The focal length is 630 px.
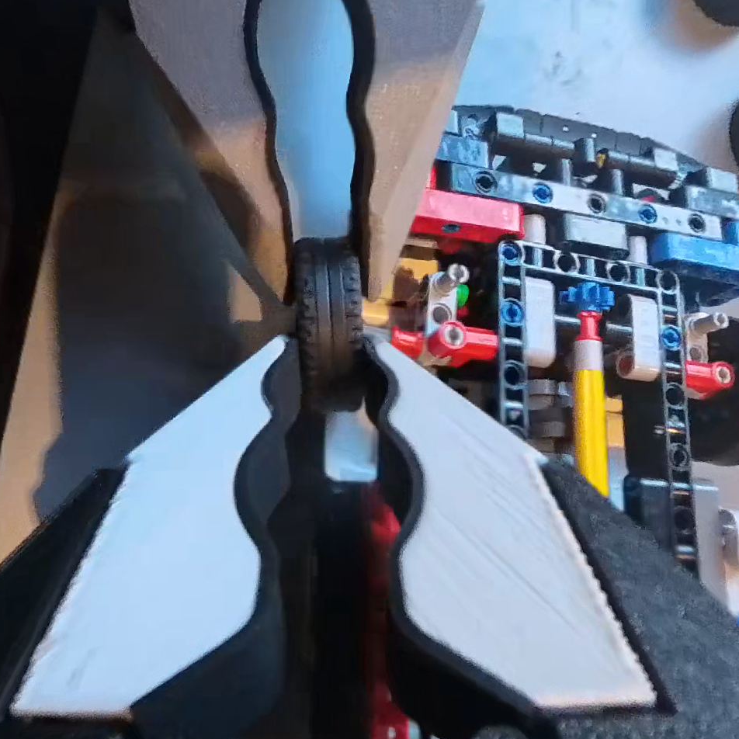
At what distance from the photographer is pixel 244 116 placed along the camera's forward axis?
12.5 centimetres

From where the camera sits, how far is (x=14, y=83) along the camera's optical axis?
18.2 cm

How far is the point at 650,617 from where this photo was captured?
0.073 metres

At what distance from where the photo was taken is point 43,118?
184 millimetres

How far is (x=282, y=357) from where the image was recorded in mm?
125

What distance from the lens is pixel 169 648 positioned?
0.066 metres

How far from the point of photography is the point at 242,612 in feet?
0.230

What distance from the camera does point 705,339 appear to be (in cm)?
18.4

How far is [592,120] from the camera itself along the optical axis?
0.235 meters

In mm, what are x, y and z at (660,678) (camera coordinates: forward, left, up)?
(66, -31, -33)
